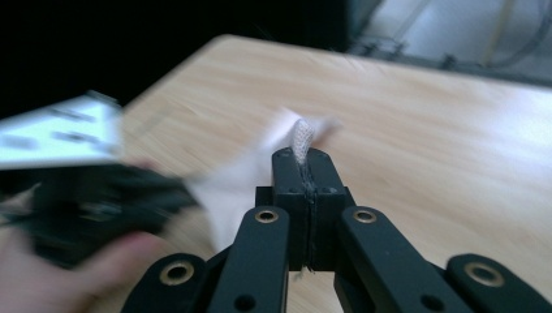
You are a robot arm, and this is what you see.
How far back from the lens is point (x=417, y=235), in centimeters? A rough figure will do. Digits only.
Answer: 23
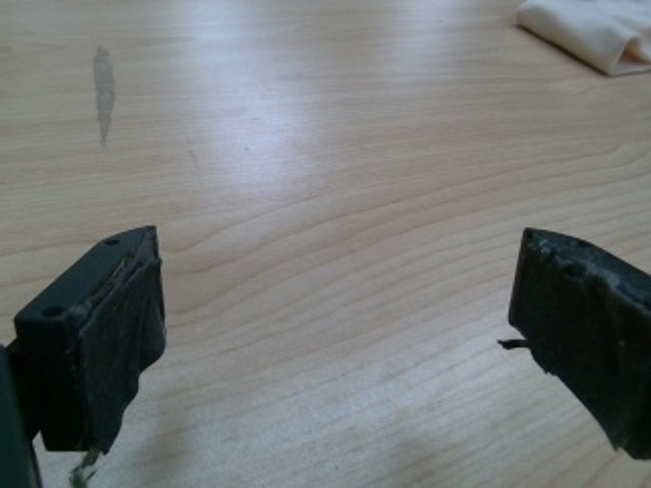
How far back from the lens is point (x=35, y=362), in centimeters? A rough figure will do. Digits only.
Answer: 6
